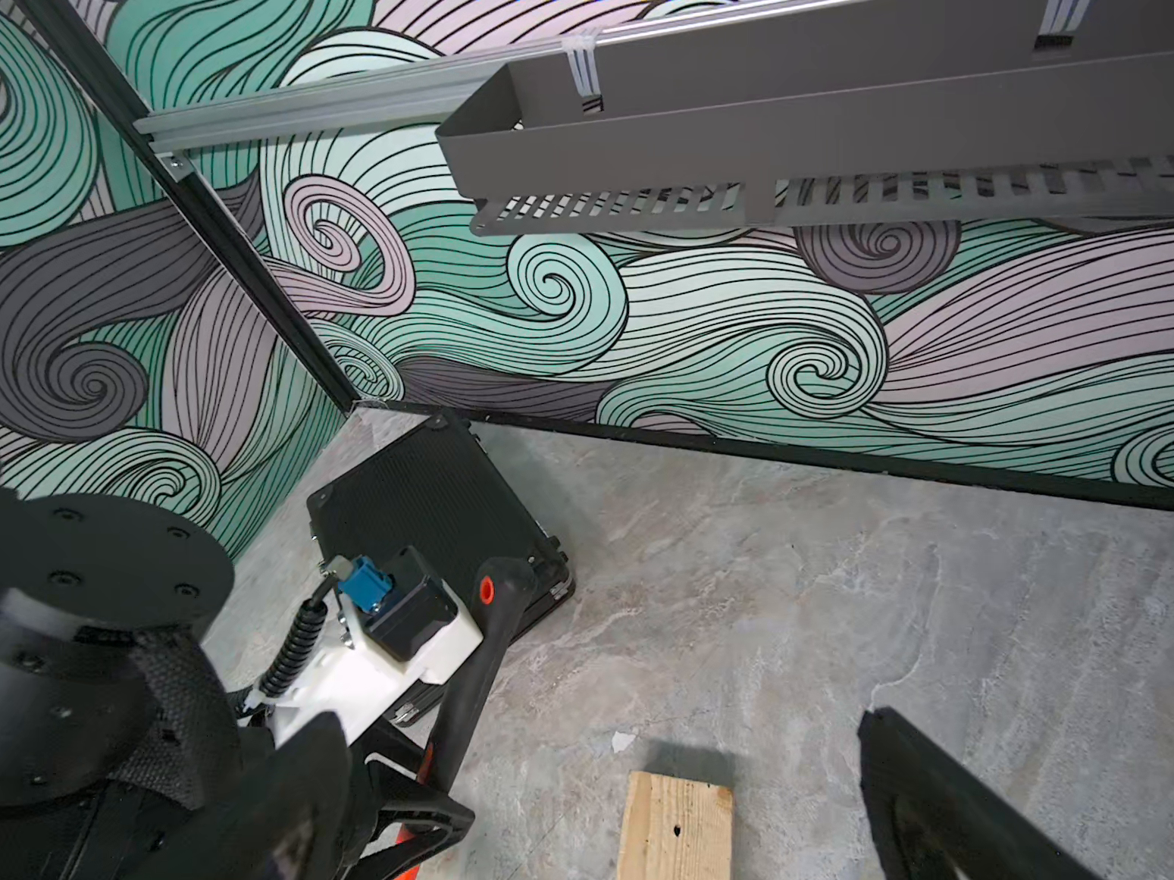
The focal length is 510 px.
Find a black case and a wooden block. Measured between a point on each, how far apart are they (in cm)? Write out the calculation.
Black case: at (426, 497), depth ~ 59.5 cm
Wooden block: at (674, 866), depth ~ 35.0 cm
Offset in the image plane ~ 33.0 cm
Depth offset = 59.5 - 35.0 = 24.5 cm
Total distance = sqrt(offset in the image plane**2 + depth offset**2) = sqrt(33.0**2 + 24.5**2) = 41.1 cm
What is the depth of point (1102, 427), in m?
0.481
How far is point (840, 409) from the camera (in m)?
0.565
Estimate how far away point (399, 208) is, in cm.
57.0
